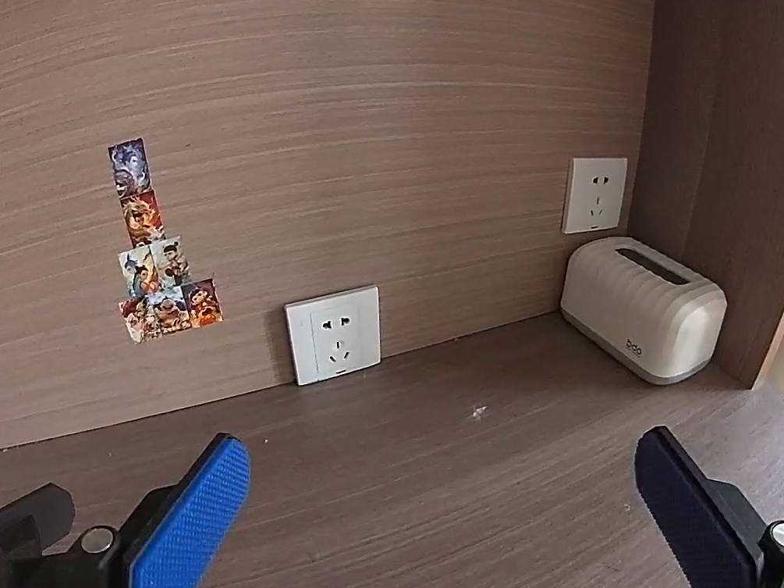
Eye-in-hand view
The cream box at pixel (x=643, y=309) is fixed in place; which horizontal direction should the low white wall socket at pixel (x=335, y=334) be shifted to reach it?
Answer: Right
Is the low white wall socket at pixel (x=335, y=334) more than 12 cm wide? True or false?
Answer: False
